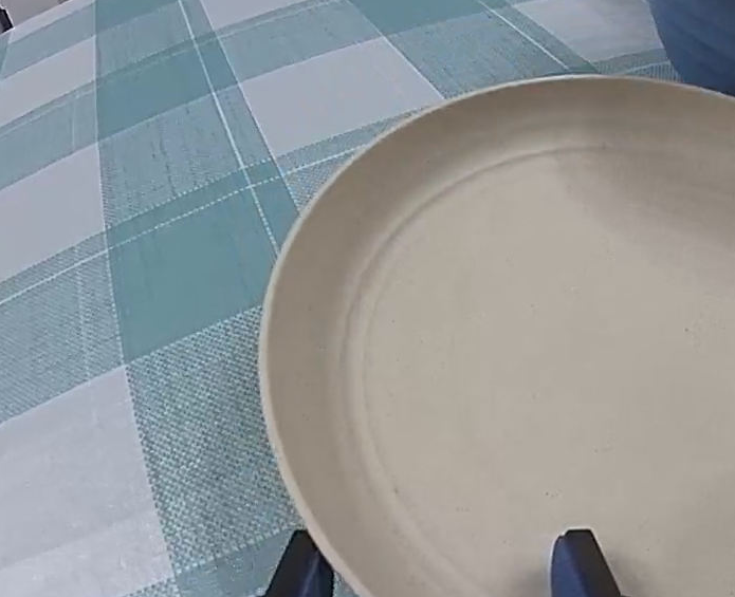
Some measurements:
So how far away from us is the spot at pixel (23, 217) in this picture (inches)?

About 10.7 in from the camera.

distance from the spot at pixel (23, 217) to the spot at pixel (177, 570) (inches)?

I get 7.6 in.

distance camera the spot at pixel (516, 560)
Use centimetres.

13.0 cm, roughly.

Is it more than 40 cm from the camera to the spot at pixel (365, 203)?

no

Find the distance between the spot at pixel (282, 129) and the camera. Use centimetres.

27.3 cm.

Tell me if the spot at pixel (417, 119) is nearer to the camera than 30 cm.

yes

